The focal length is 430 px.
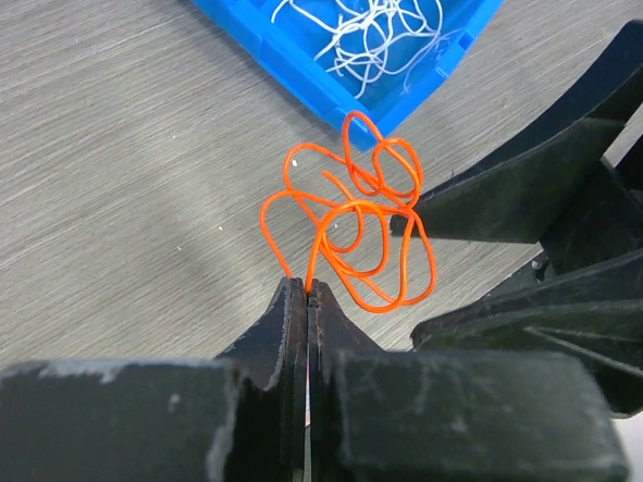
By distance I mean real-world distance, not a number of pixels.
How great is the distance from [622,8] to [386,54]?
1.031ft

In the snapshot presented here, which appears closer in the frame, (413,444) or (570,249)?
(413,444)

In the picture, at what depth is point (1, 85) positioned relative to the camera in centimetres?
28.9

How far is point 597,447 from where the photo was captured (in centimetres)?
3.1

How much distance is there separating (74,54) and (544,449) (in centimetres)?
36.8

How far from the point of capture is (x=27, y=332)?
0.945ft

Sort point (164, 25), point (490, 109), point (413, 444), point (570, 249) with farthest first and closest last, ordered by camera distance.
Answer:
1. point (490, 109)
2. point (164, 25)
3. point (570, 249)
4. point (413, 444)

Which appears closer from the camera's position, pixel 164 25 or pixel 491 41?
pixel 164 25

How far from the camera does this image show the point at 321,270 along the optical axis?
13.93 inches

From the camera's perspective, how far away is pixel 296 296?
0.400 feet

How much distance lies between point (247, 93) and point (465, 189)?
222 millimetres

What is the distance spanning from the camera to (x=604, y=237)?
0.570ft

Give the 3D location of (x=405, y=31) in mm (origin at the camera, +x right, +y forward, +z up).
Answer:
(74, 375, 186)

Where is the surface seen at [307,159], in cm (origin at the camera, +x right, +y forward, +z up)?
(-1.2, 35.4, 6.8)

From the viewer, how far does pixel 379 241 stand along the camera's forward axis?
0.371 metres

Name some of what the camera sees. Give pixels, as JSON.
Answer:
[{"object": "white cable", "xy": [375, 17]}]

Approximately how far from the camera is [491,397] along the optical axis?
0.033 meters

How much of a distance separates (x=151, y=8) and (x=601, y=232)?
0.334 meters
